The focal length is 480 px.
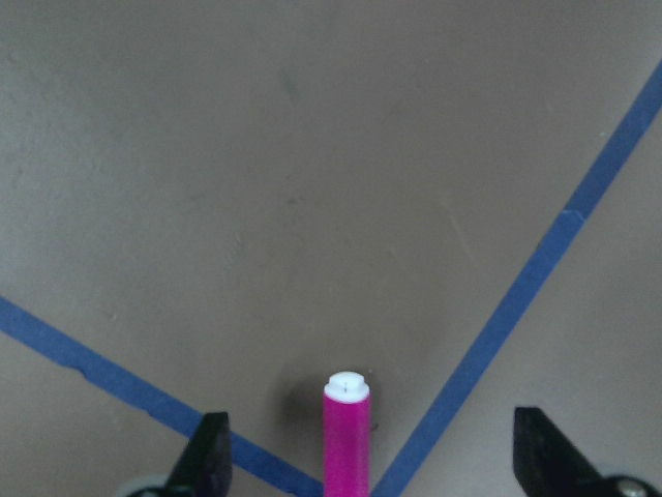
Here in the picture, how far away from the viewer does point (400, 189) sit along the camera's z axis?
164mm

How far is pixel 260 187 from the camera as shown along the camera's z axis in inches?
6.29

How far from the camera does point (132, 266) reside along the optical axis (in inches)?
6.24

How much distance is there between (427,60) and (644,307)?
0.120m

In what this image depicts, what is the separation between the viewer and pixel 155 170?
156mm

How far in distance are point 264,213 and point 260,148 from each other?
21mm

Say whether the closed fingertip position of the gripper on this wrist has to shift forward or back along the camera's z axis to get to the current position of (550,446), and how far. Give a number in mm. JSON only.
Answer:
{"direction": "back", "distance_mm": 39}

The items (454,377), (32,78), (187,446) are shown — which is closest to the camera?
(187,446)

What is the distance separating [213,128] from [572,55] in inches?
4.90

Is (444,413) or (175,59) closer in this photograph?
(175,59)

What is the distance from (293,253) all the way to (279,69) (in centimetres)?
6.0

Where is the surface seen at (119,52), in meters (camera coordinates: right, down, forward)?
(-0.067, -0.062, 0.151)

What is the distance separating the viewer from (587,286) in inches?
6.87

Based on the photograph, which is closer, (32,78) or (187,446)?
(187,446)

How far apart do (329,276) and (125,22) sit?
104 mm

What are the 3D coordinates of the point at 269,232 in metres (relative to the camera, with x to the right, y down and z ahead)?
(-0.021, -0.005, 0.162)

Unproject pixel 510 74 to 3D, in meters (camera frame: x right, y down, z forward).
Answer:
(0.060, -0.059, 0.164)

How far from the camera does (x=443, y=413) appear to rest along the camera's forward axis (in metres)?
0.175

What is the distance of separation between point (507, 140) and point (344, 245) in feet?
0.219

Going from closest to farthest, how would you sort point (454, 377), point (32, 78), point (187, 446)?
point (187, 446) < point (32, 78) < point (454, 377)

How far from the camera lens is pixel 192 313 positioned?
16.2cm

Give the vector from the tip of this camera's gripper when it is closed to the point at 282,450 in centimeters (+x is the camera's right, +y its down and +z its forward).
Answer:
(-3.0, 1.4, 1.1)

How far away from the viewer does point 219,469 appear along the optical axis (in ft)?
0.436

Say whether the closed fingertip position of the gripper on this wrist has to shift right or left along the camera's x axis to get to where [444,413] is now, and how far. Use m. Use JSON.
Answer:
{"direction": "right", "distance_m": 0.029}

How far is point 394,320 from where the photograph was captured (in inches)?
6.66

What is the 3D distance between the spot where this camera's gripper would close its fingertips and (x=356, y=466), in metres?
0.016
